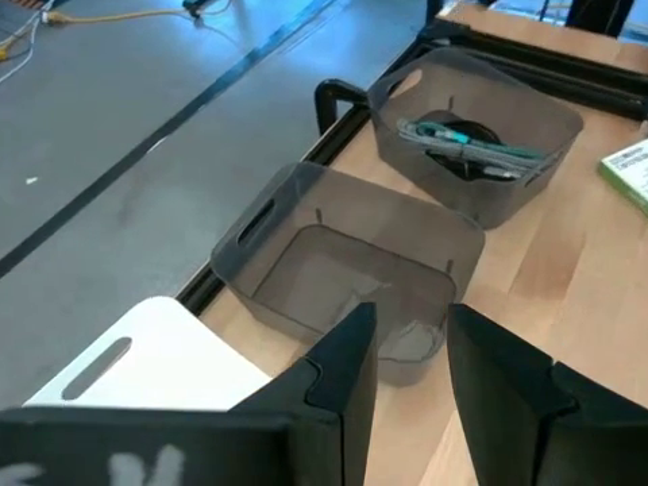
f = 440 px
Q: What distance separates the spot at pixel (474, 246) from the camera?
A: 35.1 centimeters
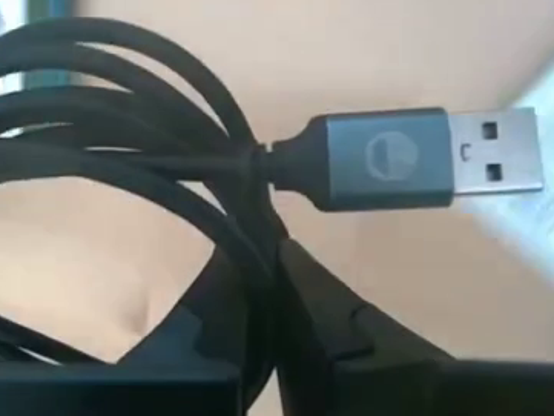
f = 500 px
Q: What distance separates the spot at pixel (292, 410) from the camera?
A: 8.1 centimeters
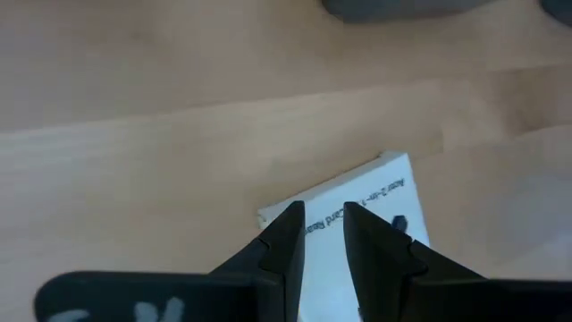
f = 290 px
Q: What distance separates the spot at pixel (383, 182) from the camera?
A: 14.6 centimeters
